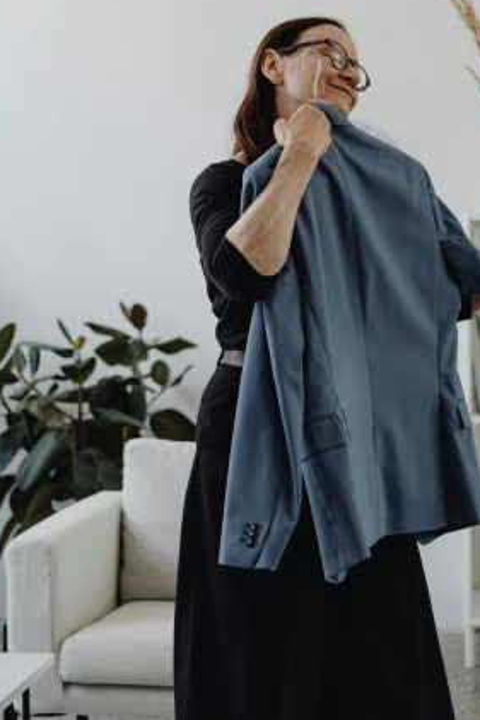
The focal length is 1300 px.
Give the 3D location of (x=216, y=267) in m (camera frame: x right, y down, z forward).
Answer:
(-0.03, -0.13, 1.80)

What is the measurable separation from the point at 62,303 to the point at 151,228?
0.40 m

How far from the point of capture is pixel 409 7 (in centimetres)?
416

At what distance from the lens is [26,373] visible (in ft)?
14.3

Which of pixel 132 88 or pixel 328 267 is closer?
pixel 328 267

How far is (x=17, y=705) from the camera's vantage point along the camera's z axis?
2736 mm

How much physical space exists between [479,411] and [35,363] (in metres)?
1.38

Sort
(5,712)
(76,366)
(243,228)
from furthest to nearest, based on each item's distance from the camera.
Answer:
1. (76,366)
2. (5,712)
3. (243,228)

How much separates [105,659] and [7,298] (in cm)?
199

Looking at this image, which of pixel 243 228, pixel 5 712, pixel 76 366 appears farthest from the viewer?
pixel 76 366

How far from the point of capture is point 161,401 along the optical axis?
14.3 feet

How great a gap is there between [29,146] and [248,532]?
286cm

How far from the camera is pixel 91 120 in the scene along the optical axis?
4.35m

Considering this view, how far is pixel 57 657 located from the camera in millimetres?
2710

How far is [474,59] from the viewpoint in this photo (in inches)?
163

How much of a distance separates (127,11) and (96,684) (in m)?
2.42

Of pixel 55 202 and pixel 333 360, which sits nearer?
pixel 333 360

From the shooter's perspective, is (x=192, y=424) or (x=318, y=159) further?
(x=192, y=424)

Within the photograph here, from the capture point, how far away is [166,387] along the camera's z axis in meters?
4.14

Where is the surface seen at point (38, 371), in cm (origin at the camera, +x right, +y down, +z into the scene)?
(-67, 4, 434)

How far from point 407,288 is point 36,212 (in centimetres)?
268

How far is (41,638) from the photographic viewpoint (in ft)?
8.90

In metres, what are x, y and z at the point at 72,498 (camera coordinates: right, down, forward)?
(-0.50, 0.42, 3.93)
